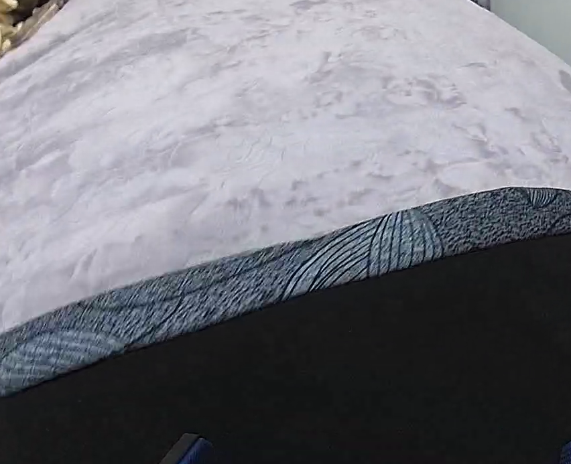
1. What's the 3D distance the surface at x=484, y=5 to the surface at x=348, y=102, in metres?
1.606
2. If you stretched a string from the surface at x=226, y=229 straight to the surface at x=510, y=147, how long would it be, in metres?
0.205
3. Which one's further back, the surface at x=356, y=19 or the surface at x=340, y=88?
surface at x=356, y=19
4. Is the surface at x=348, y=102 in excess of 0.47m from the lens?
no
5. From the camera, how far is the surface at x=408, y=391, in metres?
0.139
